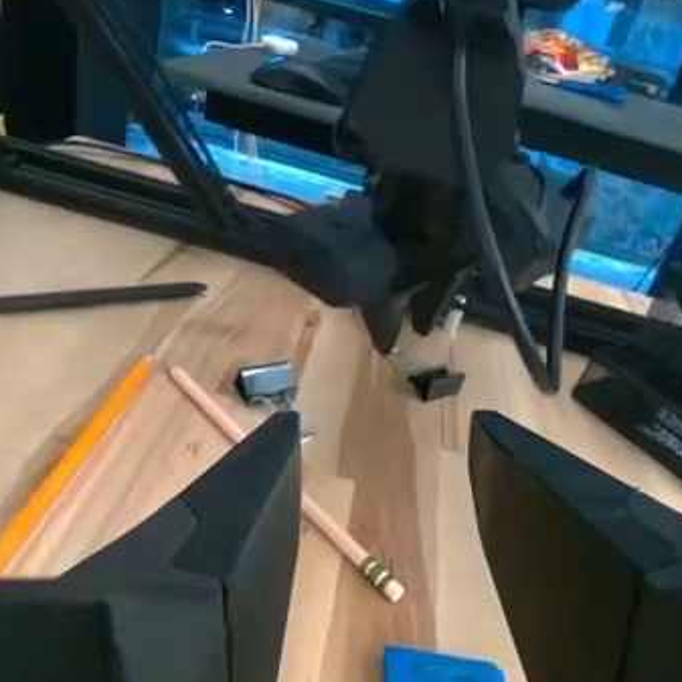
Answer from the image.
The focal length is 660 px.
### Where's the orange pencil @ [21, 527] relative to the claw, left or right?
Left

### Robot, how far forward along the gripper's pointing direction is the orange pencil @ [21, 527] from your fingertips? Roughly is fine.
12 centimeters

